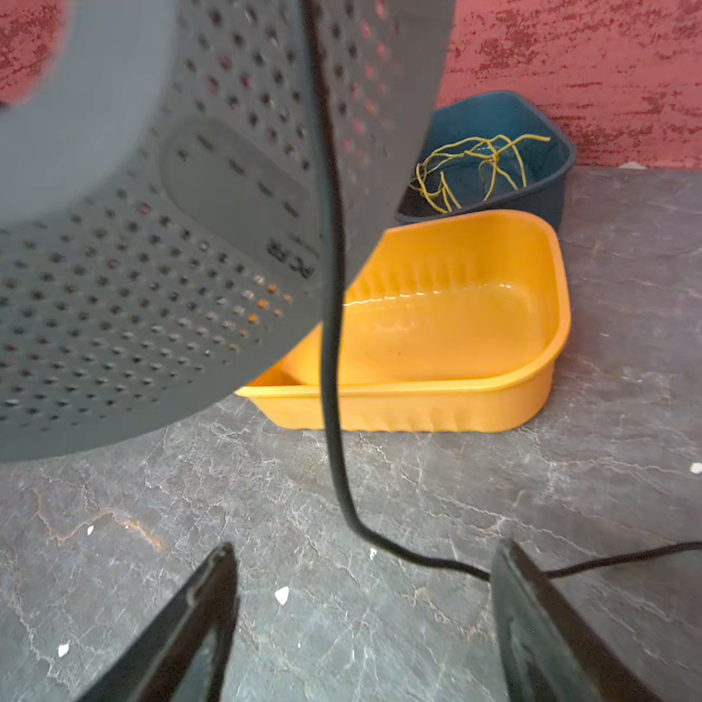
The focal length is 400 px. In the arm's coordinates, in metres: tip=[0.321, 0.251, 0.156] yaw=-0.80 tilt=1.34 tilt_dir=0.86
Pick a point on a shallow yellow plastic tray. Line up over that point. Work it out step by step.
Shallow yellow plastic tray: at (457, 298)
Going straight down, the gripper lands at: (457, 690)
Error right in the image ~ 0.051 m
Error up in the image ~ 0.246 m
Image right, in the arm's axes = (cos(yaw), sin(yaw)) = (cos(-0.80), sin(-0.80)) = (0.697, -0.717)
Image up, in the arm's axes = (-sin(yaw), cos(yaw)) = (0.717, 0.697)
Move = error right * image right + error up * image up = 0.051 * (0.697, -0.717) + 0.246 * (0.717, 0.697) = (0.212, 0.135) m
New position = tip + move = (0.321, 0.251) + (0.212, 0.135) = (0.533, 0.386) m
Length of the move = sqrt(0.212**2 + 0.135**2) = 0.251 m
Lined up already (within 0.02 m)? 0.251 >= 0.02, so no
